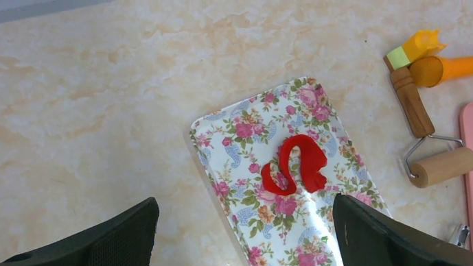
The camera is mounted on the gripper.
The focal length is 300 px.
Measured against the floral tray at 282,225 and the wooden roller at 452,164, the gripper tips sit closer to the floral tray.
